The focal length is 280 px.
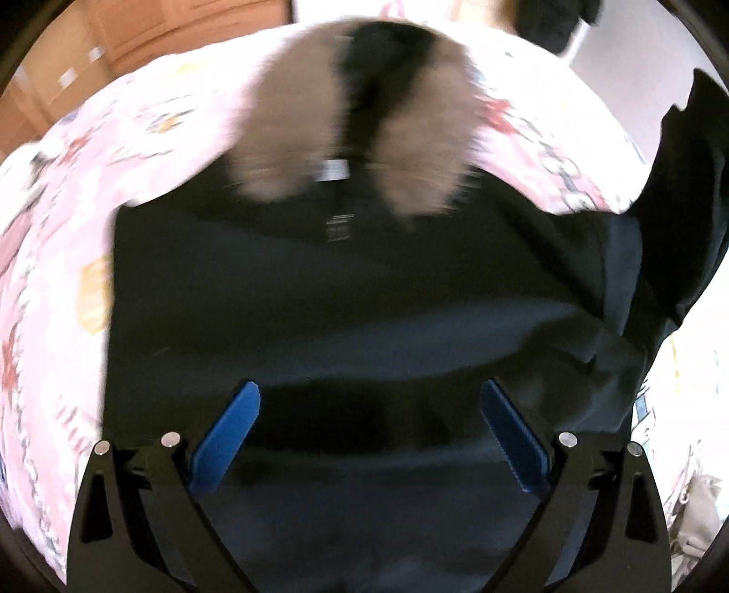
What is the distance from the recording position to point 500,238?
0.25m

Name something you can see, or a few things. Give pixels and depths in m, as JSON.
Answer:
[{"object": "black coat", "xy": [319, 295], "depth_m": 0.213}]

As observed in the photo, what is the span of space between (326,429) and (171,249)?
0.22m

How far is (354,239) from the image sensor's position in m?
0.23

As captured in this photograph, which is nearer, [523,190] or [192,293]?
[192,293]

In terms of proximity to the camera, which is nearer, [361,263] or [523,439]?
[523,439]

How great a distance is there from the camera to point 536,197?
30.4 centimetres

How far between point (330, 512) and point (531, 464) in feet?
0.53

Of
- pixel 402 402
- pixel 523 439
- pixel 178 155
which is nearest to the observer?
pixel 523 439

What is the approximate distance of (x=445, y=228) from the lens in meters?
0.24

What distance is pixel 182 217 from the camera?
23.0cm

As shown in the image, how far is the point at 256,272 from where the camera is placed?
217 mm

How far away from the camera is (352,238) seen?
23.0cm

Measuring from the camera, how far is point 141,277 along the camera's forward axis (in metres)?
0.21

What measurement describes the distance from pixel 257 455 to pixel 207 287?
0.14 meters

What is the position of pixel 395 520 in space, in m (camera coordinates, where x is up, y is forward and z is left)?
(-0.159, 0.158, -0.020)

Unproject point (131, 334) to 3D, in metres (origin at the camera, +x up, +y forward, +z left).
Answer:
(-0.030, 0.192, 0.223)

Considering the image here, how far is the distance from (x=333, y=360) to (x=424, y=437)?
3.44 inches
